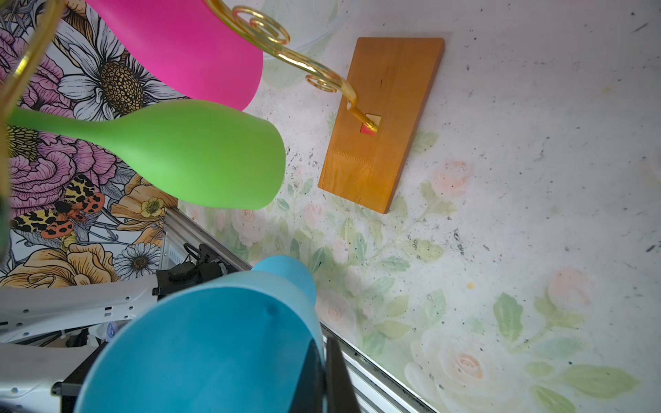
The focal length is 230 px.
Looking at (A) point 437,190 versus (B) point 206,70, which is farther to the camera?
(A) point 437,190

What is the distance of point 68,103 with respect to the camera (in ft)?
1.591

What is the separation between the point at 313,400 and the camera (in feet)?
0.207

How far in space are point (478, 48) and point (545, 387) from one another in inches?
14.56

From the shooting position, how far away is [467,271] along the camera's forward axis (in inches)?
11.47

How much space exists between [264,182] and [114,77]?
602 millimetres

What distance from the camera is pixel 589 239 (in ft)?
0.765

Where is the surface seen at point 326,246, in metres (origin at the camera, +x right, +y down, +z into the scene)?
(0.005, 0.046, 0.403)

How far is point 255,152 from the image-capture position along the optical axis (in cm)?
18.3

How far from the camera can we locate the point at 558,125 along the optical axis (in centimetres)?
24.2

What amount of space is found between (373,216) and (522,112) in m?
0.206

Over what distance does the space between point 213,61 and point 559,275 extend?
390 mm

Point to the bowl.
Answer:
(214, 340)

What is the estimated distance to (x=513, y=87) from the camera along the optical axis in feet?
0.854

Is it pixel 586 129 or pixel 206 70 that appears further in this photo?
pixel 586 129

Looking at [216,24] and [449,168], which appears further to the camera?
[449,168]

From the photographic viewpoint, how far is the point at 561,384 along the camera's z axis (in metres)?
0.248

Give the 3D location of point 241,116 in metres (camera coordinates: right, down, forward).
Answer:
(-0.066, -0.076, 0.184)
